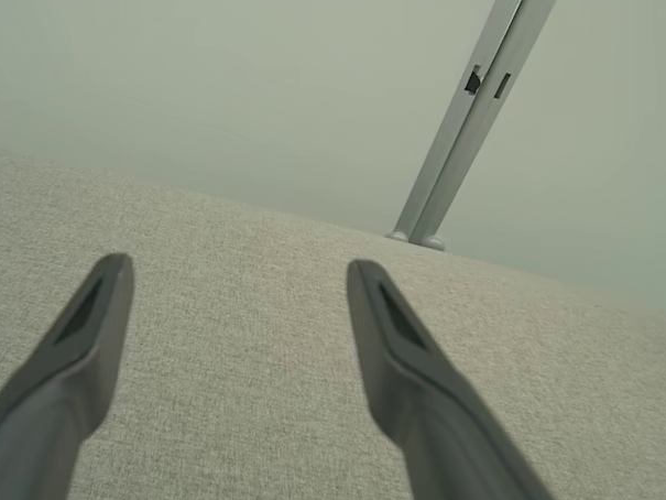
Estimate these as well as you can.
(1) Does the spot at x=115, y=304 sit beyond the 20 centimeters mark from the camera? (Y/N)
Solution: N
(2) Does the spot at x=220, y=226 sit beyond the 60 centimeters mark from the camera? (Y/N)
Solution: N
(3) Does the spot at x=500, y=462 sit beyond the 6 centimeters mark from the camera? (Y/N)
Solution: Y
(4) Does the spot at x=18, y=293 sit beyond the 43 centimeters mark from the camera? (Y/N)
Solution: N
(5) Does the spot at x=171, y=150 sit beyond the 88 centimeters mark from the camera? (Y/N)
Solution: N
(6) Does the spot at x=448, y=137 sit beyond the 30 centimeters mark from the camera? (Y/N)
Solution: Y
